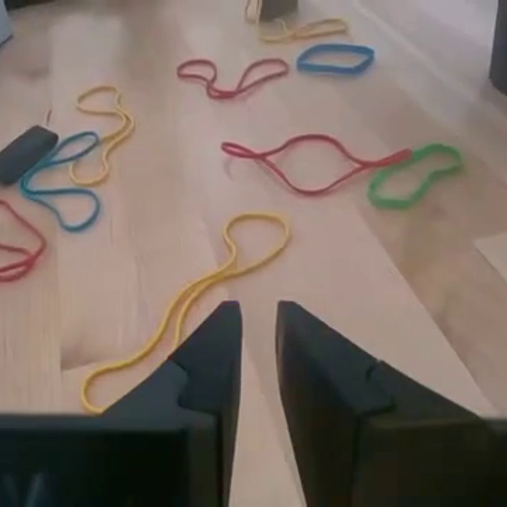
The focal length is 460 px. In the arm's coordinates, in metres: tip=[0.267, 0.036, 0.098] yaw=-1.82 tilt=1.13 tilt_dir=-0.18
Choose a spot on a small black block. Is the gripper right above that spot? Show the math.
Small black block: at (34, 145)
Where the gripper would land: (279, 478)
Error right in the image ≈ -0.163 m
Error up in the image ≈ 0.235 m
Image right, in the arm's axes = (cos(yaw), sin(yaw)) = (cos(-1.82), sin(-1.82)) = (-0.247, -0.969)
Image up, in the arm's axes = (-sin(yaw), cos(yaw)) = (0.969, -0.247)
Move = error right × image right + error up × image up = -0.163 × (-0.247, -0.969) + 0.235 × (0.969, -0.247) = (0.268, 0.100) m
Target = tip + move = (0.267, 0.036) + (0.268, 0.100) = (0.535, 0.136) m
Distance to move = √(0.268² + 0.100²) = 0.286 m
Lined up (within 0.02 m)? 0.286 ≥ 0.02, so no
